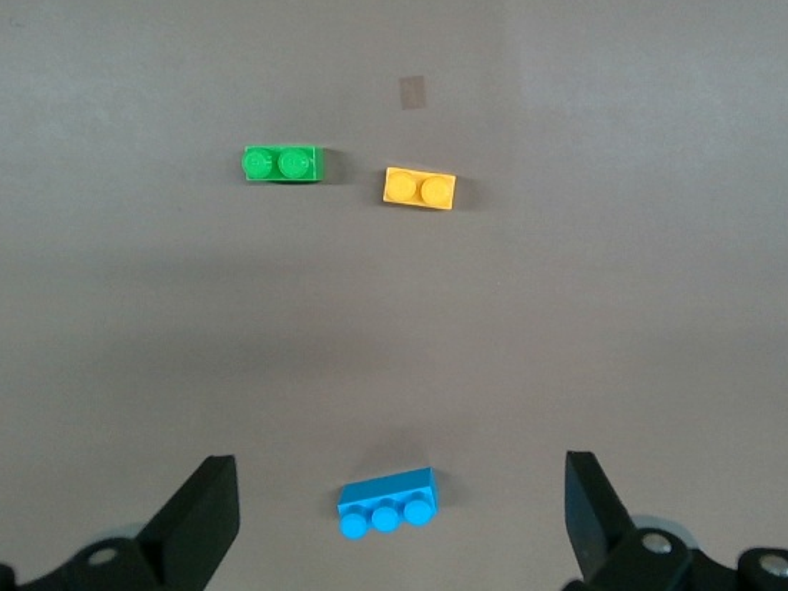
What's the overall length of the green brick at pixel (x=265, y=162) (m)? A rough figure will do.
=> 0.07 m
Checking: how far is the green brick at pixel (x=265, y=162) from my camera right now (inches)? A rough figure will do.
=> 19 in
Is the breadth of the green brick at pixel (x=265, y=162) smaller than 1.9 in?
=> yes
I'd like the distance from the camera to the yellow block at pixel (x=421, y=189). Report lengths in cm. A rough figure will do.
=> 49 cm
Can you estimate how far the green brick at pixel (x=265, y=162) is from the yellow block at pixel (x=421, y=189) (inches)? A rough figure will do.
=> 5 in
